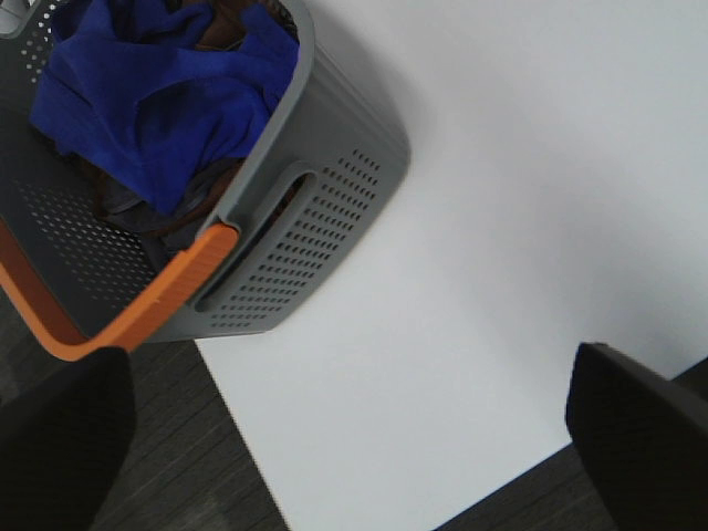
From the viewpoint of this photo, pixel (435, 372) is 424 mm away.
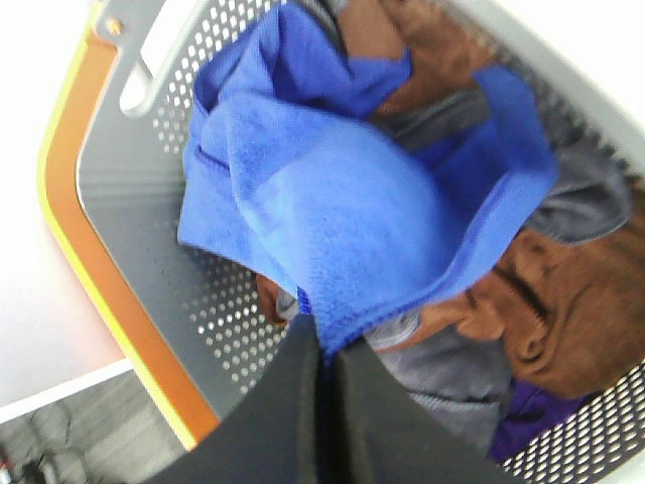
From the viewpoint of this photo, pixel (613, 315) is 312 mm away.
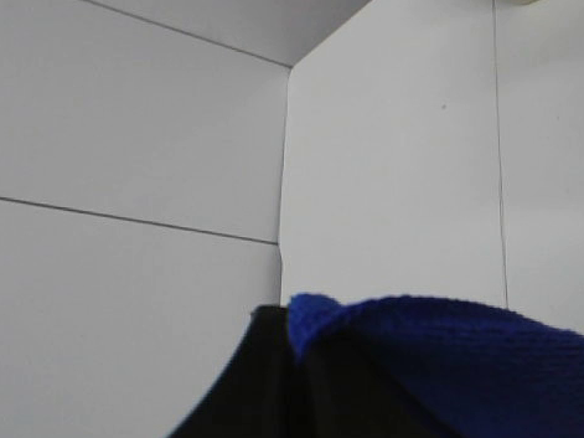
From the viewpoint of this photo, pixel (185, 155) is 1151 mm away.
